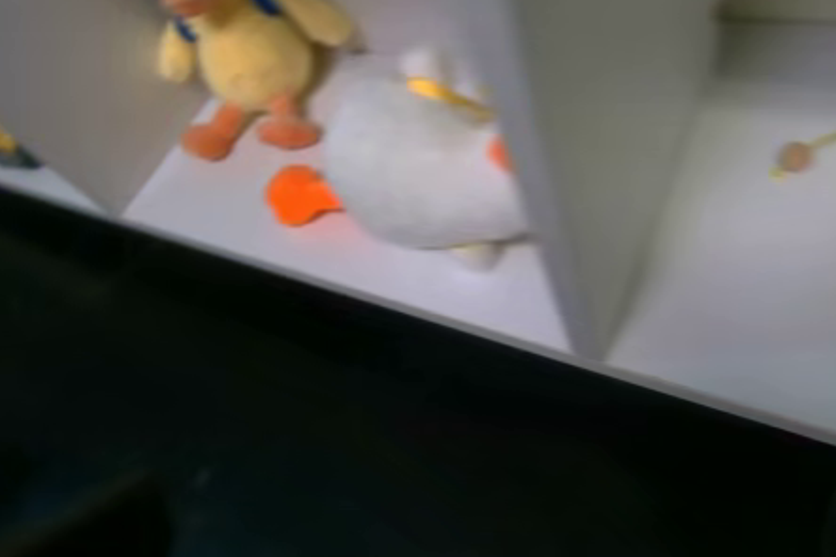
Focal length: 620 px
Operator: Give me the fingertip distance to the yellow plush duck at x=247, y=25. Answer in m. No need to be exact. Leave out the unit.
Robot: 0.33
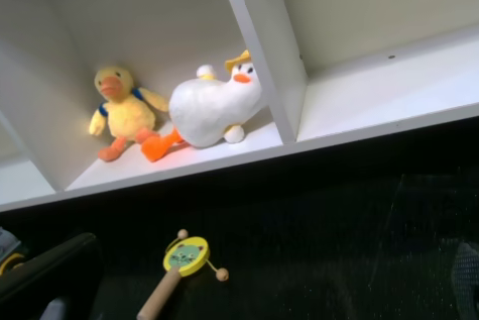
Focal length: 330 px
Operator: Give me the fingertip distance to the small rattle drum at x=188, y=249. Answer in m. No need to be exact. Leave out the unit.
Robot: 0.29
